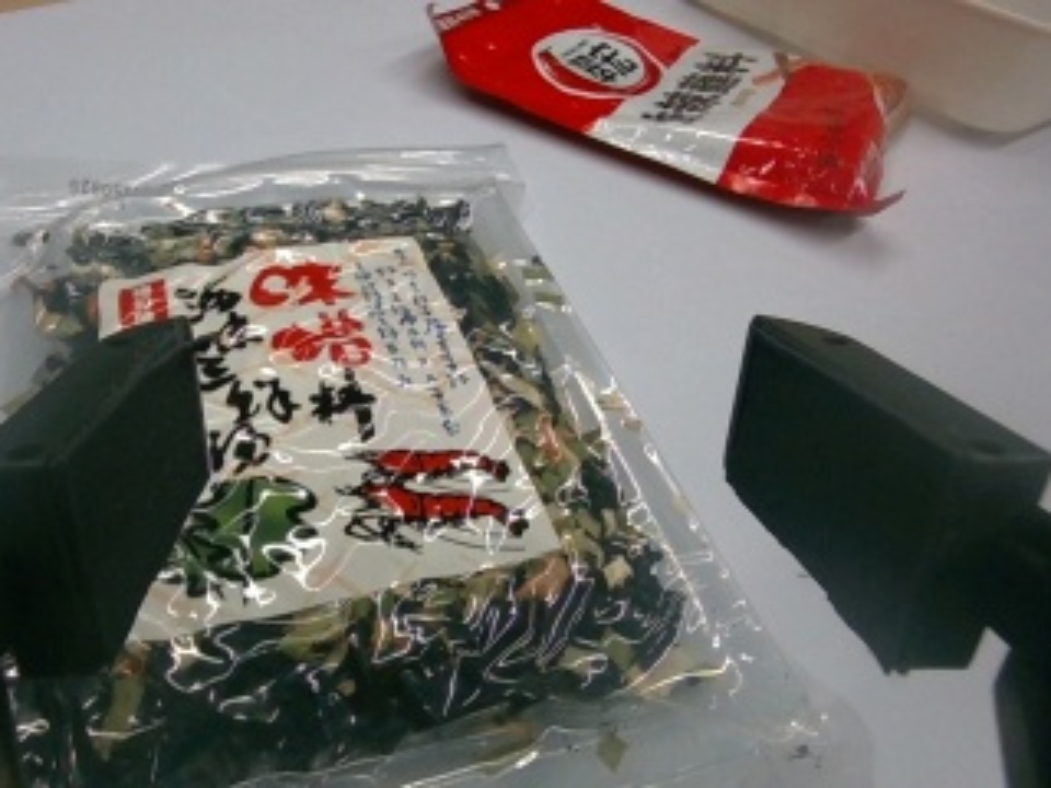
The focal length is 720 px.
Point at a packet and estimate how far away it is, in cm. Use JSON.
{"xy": [770, 123], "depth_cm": 30.0}
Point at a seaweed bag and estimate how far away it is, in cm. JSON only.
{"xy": [445, 609], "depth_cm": 15.2}
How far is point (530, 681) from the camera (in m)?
0.144
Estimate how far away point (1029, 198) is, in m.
0.311
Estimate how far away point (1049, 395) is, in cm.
22.9
